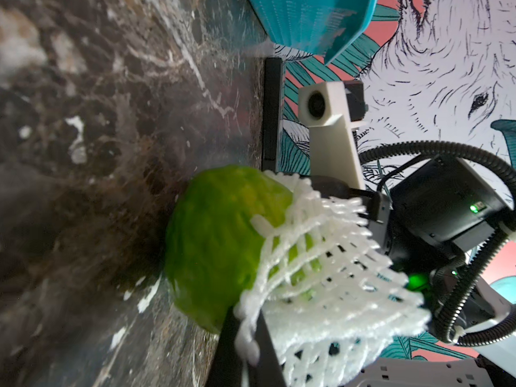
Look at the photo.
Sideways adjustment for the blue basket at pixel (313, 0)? Maybe 5.6 cm to the right.
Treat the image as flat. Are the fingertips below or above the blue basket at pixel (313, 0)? In the image, the fingertips are below the blue basket at pixel (313, 0).
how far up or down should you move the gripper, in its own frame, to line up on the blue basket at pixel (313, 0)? Shift 9.9 cm up.
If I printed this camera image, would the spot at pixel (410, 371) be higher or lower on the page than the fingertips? In the camera image, the spot at pixel (410, 371) appears lower than the fingertips.
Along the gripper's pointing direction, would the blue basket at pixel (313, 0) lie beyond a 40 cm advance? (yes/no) No.
